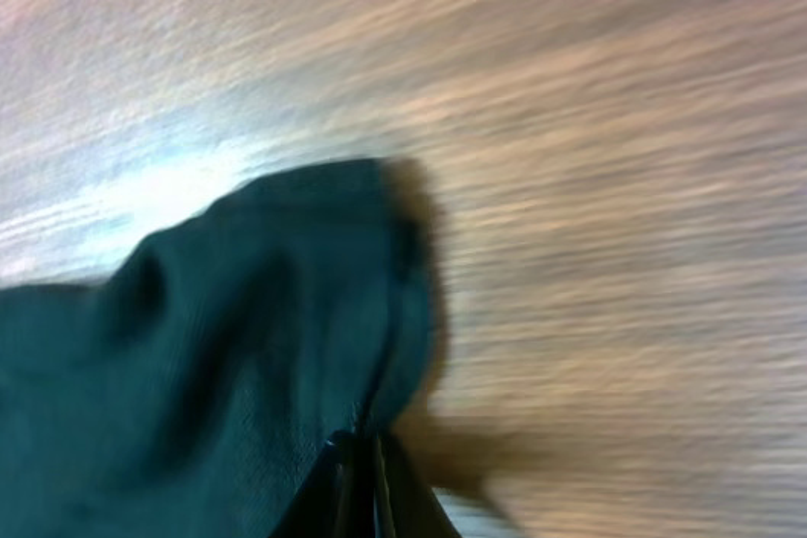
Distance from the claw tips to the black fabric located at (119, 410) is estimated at 0.074 m.
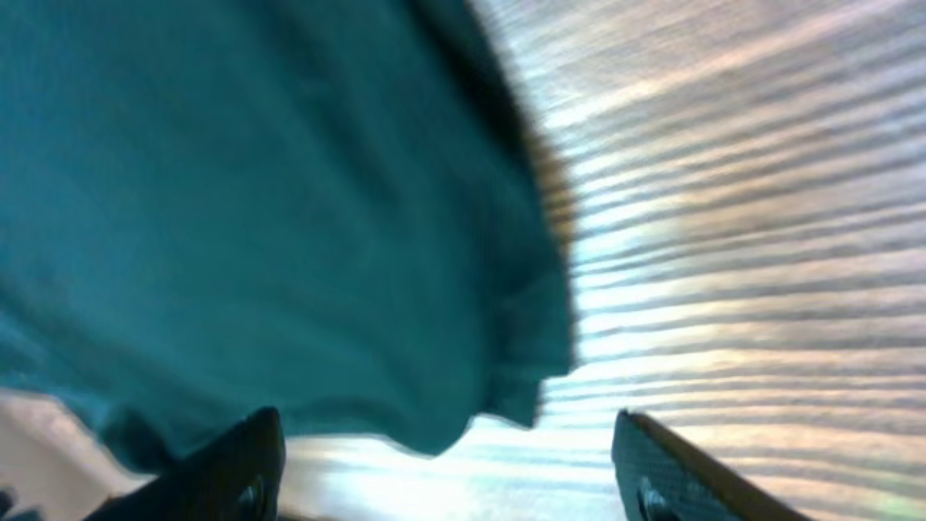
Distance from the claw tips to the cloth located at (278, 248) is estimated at 0.102 m.
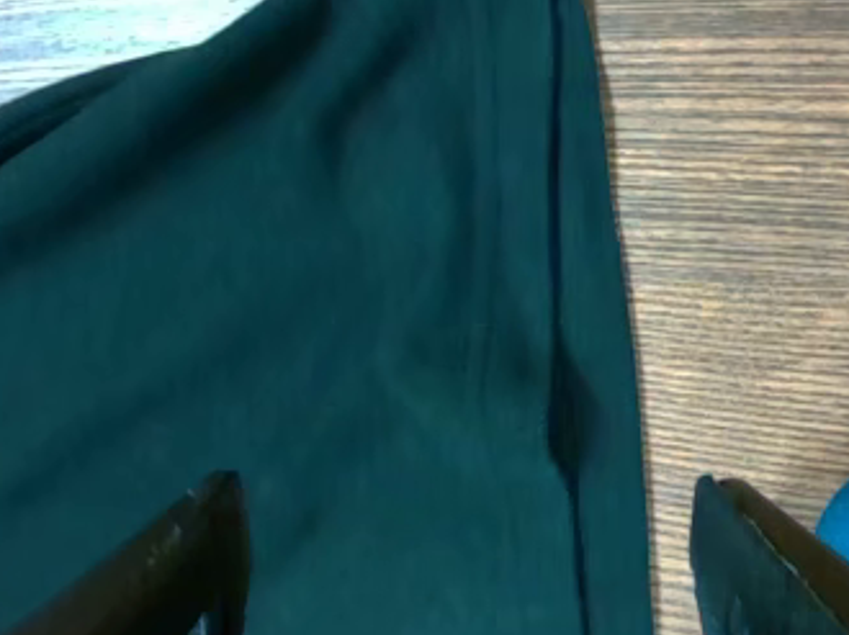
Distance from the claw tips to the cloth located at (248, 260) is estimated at 0.137 m.
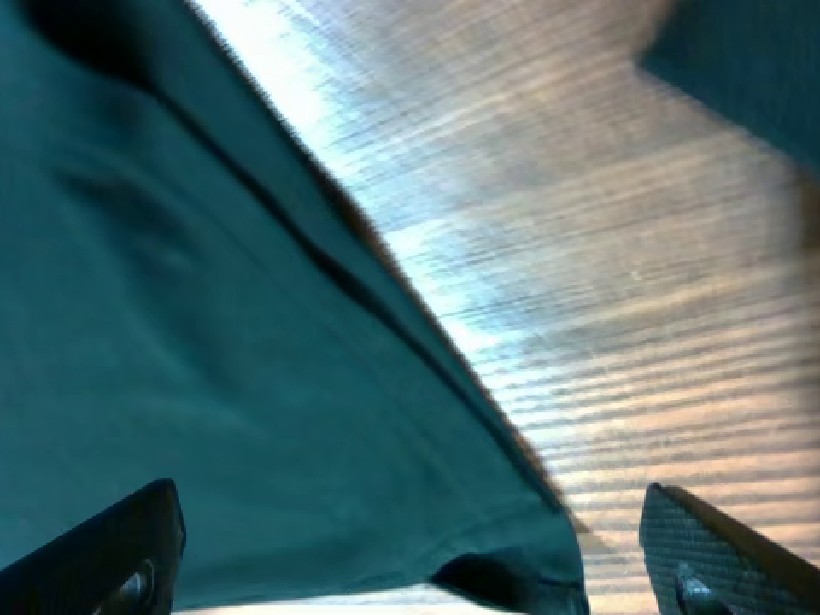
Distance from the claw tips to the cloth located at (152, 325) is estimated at 0.099 m.
